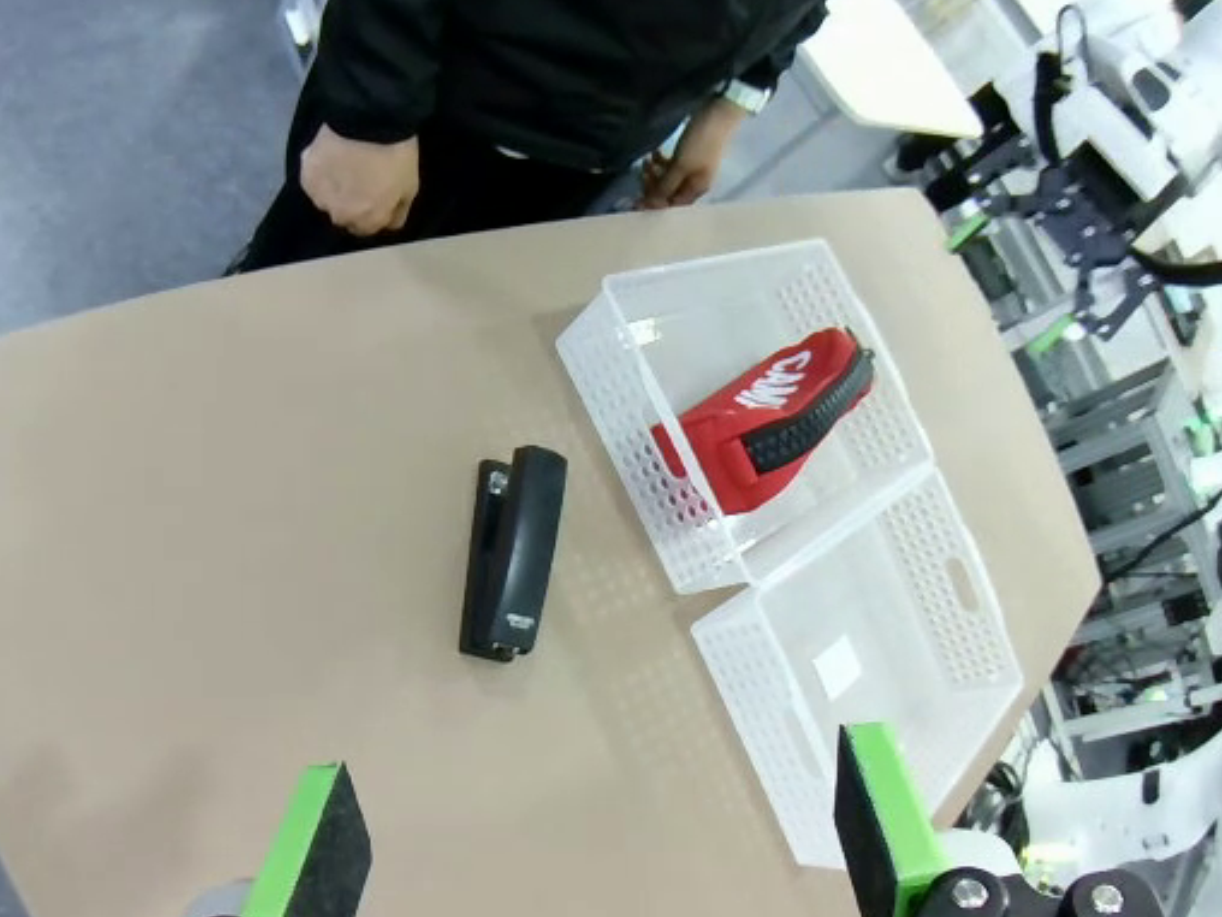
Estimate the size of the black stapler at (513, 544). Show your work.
True size ~ 11.8 cm
Endpoints: (500, 661), (525, 446)
Apparent size = sqrt((525 - 500)**2 + (661 - 446)**2) = 216 px
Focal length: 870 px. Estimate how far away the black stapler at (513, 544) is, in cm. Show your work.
Distance = focal length * true size / apparent size = 870 * 11.8 / 216 = 47.5 cm
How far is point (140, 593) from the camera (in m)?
0.396
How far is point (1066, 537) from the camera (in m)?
0.963
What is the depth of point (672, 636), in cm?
56.3
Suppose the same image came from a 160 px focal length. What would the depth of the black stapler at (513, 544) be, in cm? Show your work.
Distance = focal length * true size / apparent size = 160 * 11.8 / 216 = 8.7 cm
